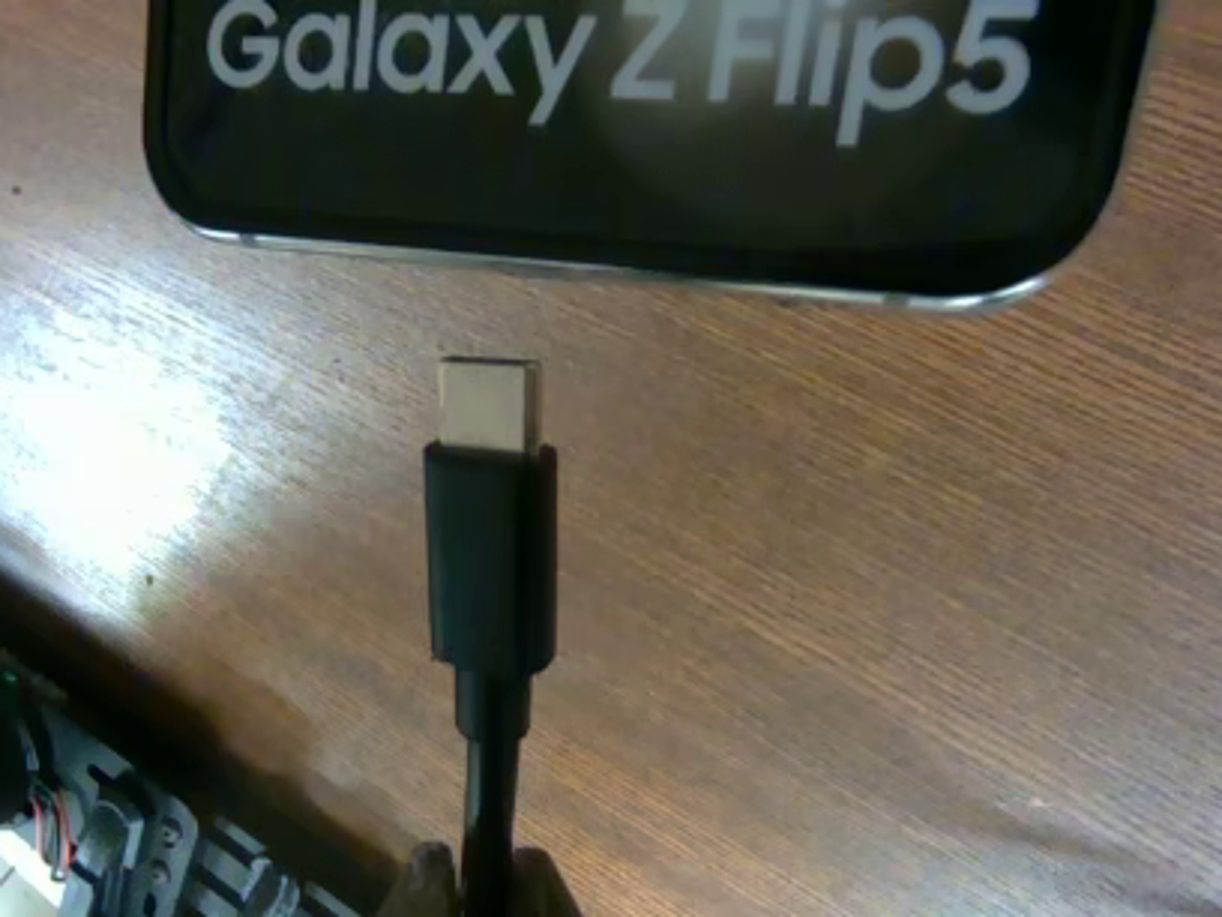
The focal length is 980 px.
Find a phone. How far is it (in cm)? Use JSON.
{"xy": [819, 148], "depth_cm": 6.2}
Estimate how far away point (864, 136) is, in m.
0.061
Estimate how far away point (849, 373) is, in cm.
24.9
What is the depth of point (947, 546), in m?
0.248
